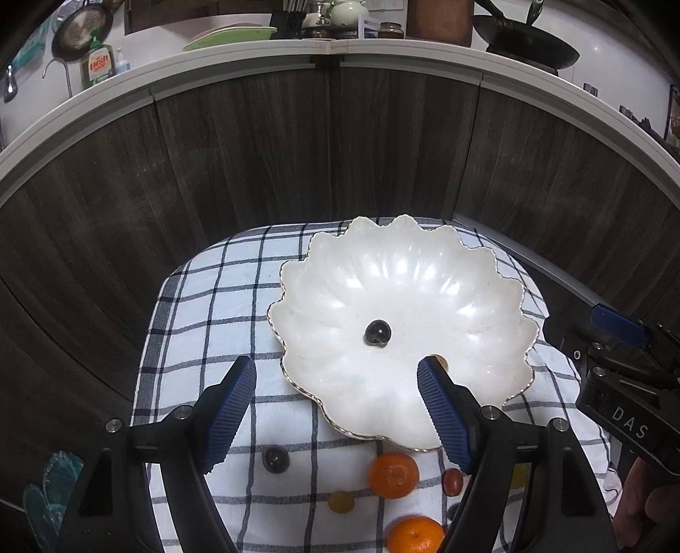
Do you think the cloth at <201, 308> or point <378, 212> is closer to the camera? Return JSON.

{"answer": "cloth at <201, 308>"}

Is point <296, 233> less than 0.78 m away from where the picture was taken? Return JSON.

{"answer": true}

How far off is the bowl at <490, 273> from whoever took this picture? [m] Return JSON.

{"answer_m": 0.297}

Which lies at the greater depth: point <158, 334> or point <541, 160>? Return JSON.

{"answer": "point <541, 160>"}

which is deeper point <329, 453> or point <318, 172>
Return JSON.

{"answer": "point <318, 172>"}

